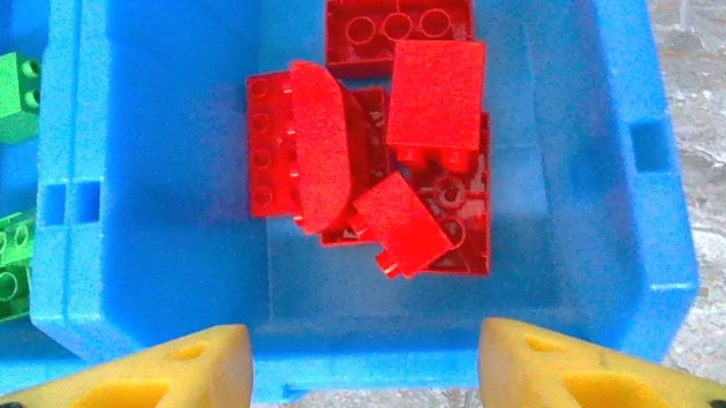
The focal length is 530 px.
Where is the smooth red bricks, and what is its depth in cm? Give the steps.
Location: (433, 94)
Endpoints: (432, 151), (442, 40)
Apparent size = √((442 - 432)² + (151 - 40)²) = 111 px
Actual size ≈ 3.9 cm
Distance from the camera = focal length · actual size / apparent size = 530 · 3.9 / 111 = 18.6 cm
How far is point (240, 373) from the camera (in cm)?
8.6
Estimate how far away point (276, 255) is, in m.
0.241
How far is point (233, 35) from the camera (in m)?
0.231
